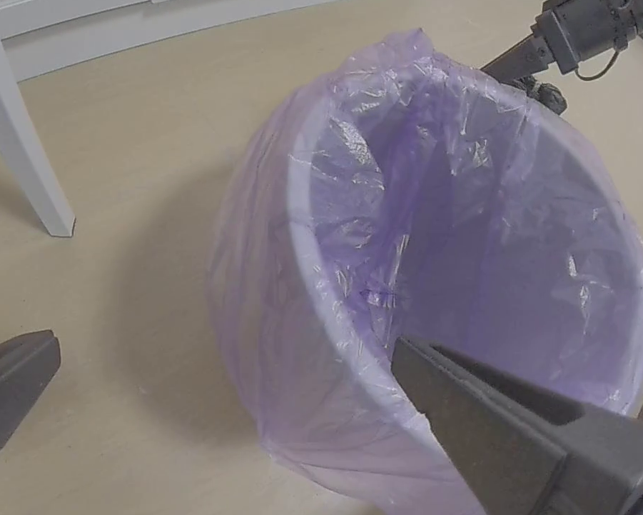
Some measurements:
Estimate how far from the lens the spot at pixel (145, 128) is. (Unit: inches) 16.6 in
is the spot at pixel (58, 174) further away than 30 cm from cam yes
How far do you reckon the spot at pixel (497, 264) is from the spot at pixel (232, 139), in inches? 13.6 in
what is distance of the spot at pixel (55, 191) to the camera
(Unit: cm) 27.3 cm
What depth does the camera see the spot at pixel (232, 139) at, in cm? 45.7 cm
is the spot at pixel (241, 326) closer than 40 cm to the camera yes
